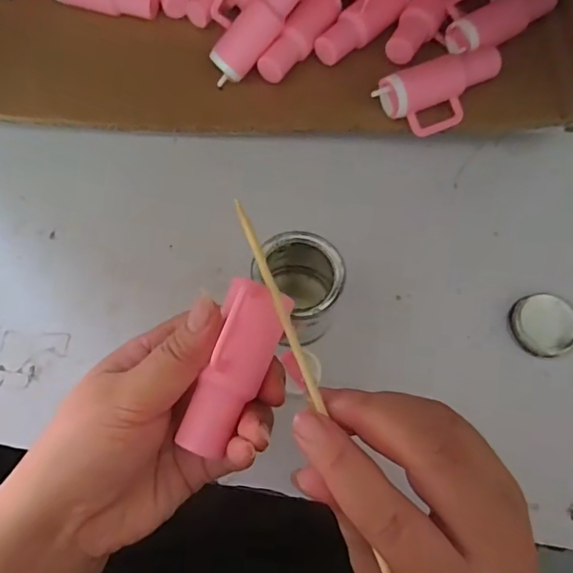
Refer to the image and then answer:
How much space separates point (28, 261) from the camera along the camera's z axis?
1.135 ft

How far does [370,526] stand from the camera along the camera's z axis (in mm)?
167

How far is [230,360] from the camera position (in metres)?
0.210

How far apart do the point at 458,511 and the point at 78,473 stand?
0.468 feet

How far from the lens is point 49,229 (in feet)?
1.164

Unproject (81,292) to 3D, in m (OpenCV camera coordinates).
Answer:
(-0.139, 0.004, 0.341)

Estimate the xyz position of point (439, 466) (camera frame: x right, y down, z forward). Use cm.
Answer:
(4.9, 5.9, 16.9)

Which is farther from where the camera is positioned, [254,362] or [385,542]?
[254,362]

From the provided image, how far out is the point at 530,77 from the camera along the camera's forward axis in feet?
1.242

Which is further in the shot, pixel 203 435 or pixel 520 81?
pixel 520 81

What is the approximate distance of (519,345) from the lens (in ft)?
1.087

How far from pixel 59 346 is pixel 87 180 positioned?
0.123 meters

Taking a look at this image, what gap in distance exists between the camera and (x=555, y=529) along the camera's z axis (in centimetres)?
29.5

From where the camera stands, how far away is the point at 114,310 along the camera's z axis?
33.8 centimetres

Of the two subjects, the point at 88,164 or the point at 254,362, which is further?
the point at 88,164

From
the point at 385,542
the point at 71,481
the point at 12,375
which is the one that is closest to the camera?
the point at 385,542

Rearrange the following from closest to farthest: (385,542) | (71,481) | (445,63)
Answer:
1. (385,542)
2. (71,481)
3. (445,63)

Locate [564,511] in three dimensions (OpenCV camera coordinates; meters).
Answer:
(0.158, 0.128, 0.299)

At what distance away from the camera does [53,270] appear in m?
0.346

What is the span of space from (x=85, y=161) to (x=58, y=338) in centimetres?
13.2

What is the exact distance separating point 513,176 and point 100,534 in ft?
1.146

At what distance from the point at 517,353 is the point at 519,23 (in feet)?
0.790

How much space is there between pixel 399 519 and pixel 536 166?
0.303m
